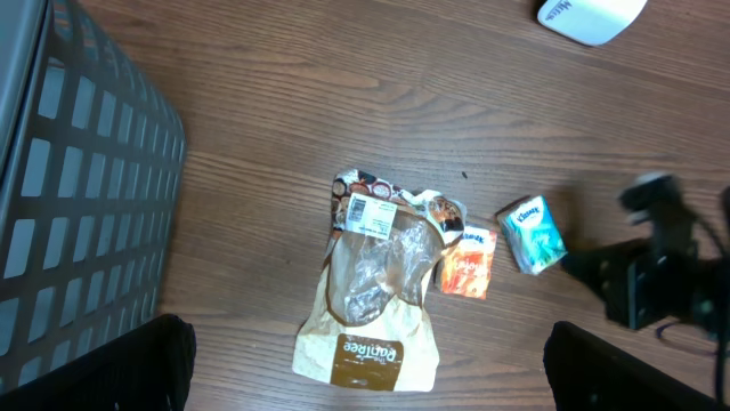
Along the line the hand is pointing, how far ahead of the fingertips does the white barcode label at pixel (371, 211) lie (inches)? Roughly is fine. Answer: I'd say 11 inches.
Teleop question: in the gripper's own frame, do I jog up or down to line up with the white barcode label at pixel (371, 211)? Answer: It's down.
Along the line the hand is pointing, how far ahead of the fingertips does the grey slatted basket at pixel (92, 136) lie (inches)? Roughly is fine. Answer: I'd say 5 inches.
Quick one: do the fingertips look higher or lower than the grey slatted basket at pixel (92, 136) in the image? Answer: The fingertips are lower in the image.
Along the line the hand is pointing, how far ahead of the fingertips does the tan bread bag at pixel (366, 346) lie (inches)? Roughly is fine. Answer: I'd say 8 inches.
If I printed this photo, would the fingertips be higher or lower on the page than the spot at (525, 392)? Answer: The fingertips are higher in the photo.
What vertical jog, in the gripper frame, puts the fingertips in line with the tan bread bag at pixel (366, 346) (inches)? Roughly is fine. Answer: The gripper should go 9 inches down.
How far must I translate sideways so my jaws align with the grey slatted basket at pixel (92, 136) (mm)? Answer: Looks like 154 millimetres left.
